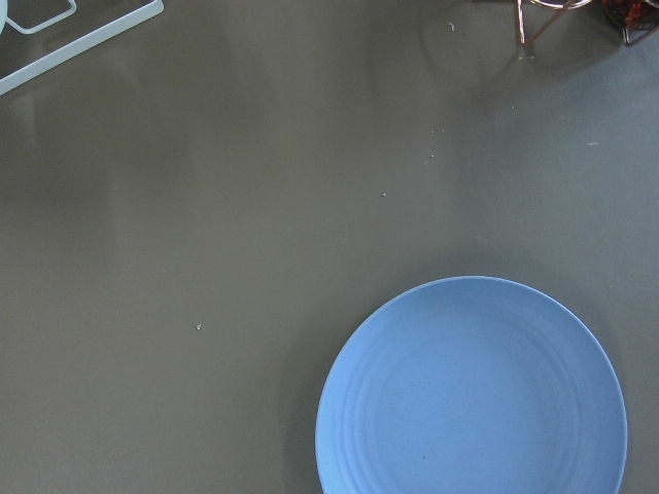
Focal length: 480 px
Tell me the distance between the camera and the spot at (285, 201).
36.4 cm.

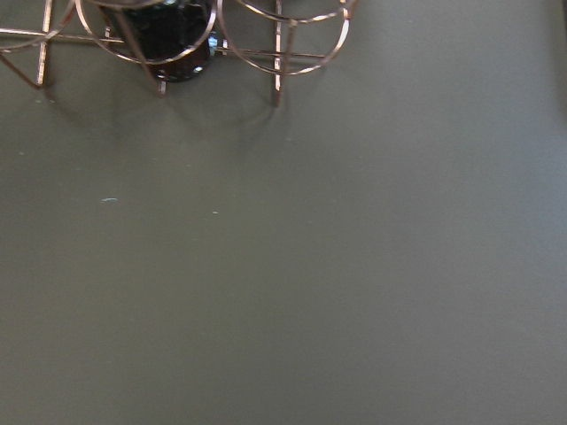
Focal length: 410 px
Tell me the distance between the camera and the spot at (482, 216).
34.2 cm.

